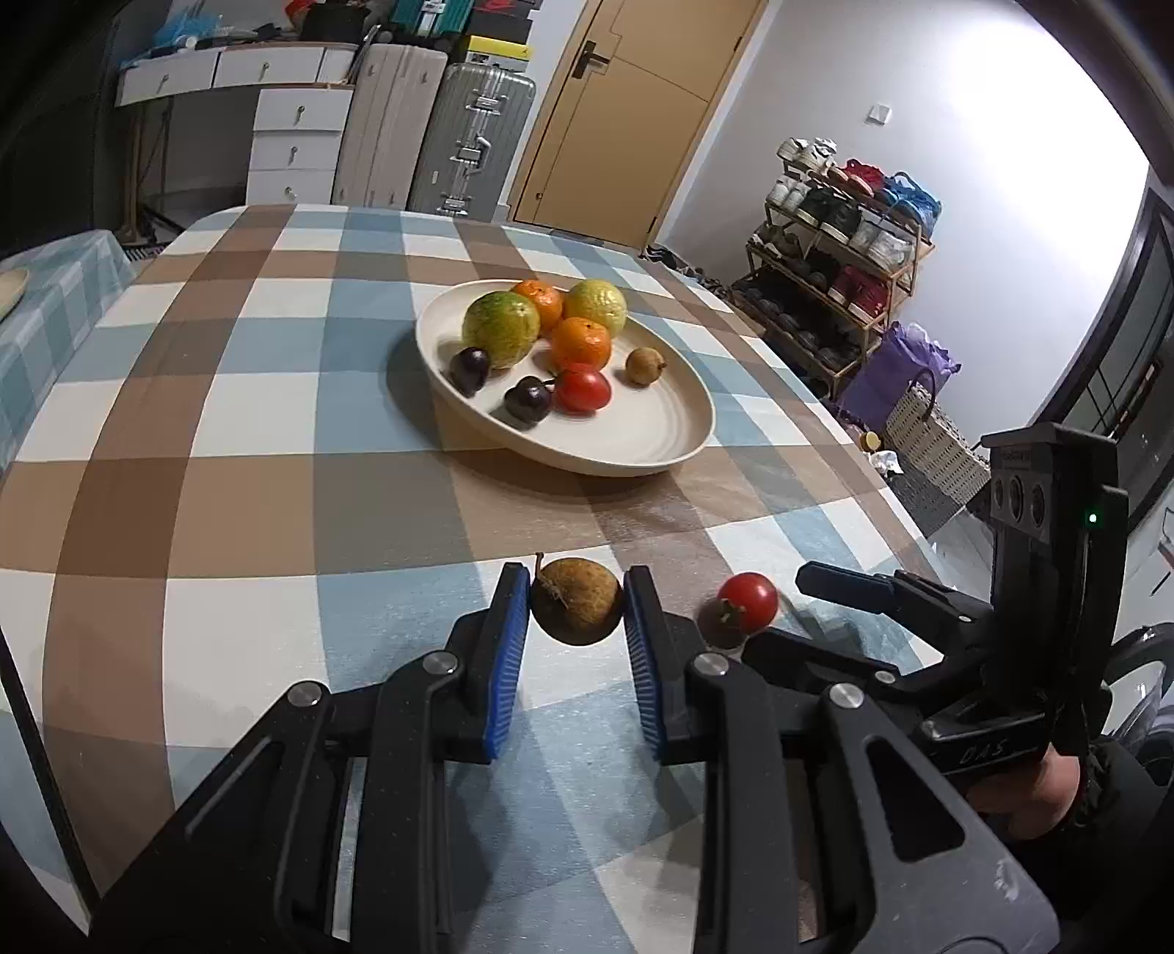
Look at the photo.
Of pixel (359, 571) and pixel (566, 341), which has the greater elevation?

Pixel (566, 341)

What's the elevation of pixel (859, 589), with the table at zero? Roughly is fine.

36mm

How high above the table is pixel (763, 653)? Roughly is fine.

50mm

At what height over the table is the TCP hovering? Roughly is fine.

50mm

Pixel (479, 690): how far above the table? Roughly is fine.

76mm

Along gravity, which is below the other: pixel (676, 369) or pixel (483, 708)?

Pixel (676, 369)

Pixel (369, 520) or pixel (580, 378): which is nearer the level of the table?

Pixel (369, 520)

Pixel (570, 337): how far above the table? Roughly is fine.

31mm

